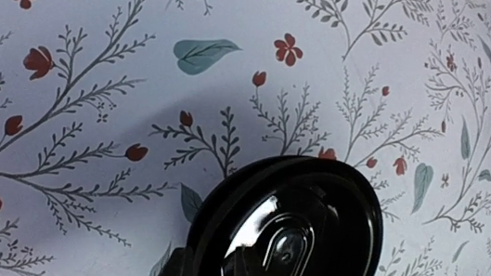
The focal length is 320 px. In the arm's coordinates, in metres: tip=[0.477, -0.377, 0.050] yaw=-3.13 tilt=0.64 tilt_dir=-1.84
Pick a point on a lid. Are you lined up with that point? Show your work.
Lid: at (290, 243)
Going straight down, the gripper lands at: (193, 227)
Gap right in the picture ≈ 0.035 m
Gap up in the picture ≈ -0.002 m
Picture right, in the arm's axes = (cos(yaw), sin(yaw)) = (cos(-3.13), sin(-3.13)) = (-1.000, -0.012)
Picture up, in the arm's axes = (-sin(yaw), cos(yaw)) = (0.012, -1.000)
Move = gap right × picture right + gap up × picture up = 0.035 × (-1.000, -0.012) + (-0.002) × (0.012, -1.000) = (-0.035, 0.002) m
Target = tip + move = (0.477, -0.377) + (-0.035, 0.002) = (0.442, -0.375) m
Length of the move = √((-0.035)² + 0.002²) = 0.035 m
Lined up (within 0.02 m)? 0.035 ≥ 0.02, so no
